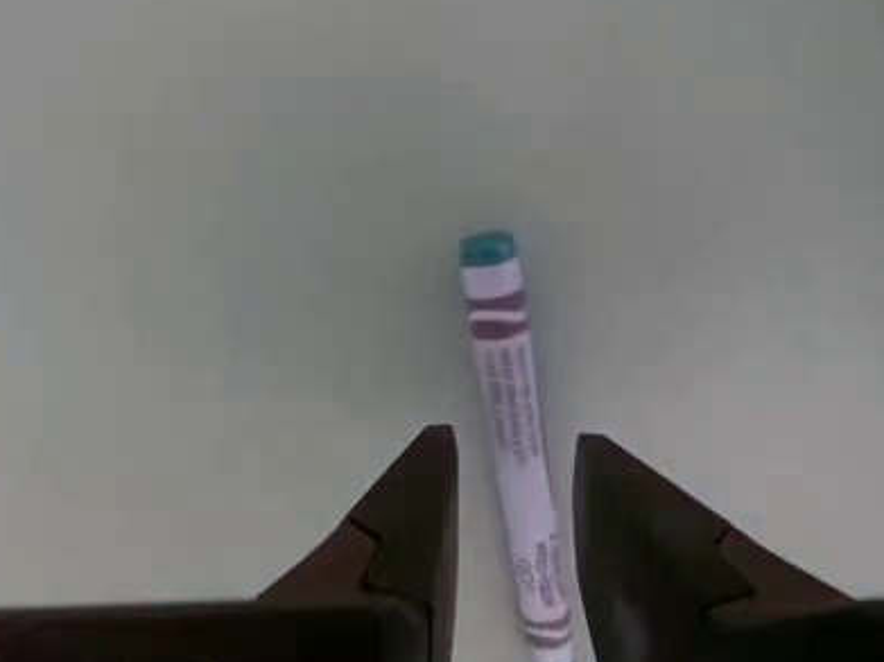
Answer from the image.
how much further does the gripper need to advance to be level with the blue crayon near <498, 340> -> About 14 mm.
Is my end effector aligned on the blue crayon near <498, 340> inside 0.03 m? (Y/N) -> Y.
